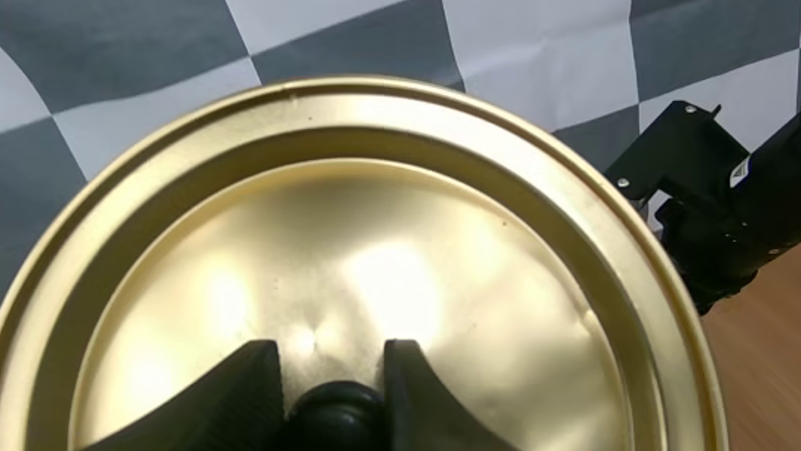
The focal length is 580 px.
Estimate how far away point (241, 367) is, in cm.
10.7
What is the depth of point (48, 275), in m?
0.146
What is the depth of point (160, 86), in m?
0.451
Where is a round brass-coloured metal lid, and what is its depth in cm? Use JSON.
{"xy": [335, 217], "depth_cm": 15.8}
